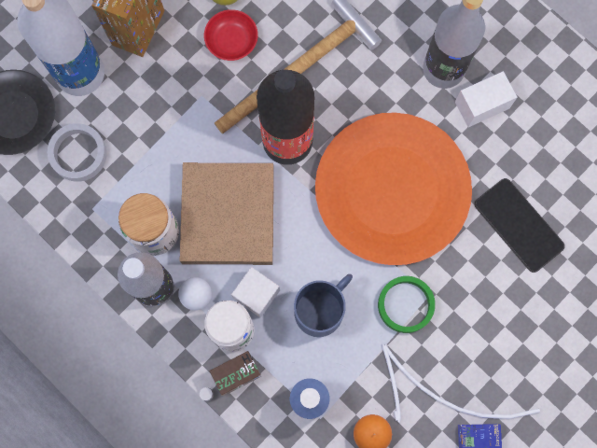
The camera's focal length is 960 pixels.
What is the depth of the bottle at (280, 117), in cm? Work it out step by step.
Physical size ≈ 8.1 cm
Opposite edges: (259, 117), (312, 117)
Size in pixels = 312 − 259 = 53 px
Depth = focal length × physical size / size in pixels = 960 × 8.1 / 53 = 146.7 cm
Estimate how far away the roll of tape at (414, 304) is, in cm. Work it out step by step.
Physical size ≈ 9.5 cm
Opposite edges: (378, 304), (435, 304)
Size in pixels = 435 − 378 = 57 px
Depth = focal length × physical size / size in pixels = 960 × 9.5 / 57 = 160.0 cm
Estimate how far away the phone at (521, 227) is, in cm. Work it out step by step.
Physical size ≈ 15.8 cm
Opposite edges: (489, 189), (549, 260)
Size in pixels = √((549 − 489)² + (260 − 189)²) = 93 px
Depth = focal length × physical size / size in pixels = 960 × 15.8 / 93 = 163.1 cm
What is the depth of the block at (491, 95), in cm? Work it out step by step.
Physical size ≈ 9.6 cm
Opposite edges: (460, 110), (512, 87)
Size in pixels = √((512 − 460)² + (110 − 87)²) = 57 px
Depth = focal length × physical size / size in pixels = 960 × 9.6 / 57 = 161.7 cm
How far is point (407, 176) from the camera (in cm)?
165.7
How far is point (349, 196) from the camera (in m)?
1.650
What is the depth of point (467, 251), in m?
1.636
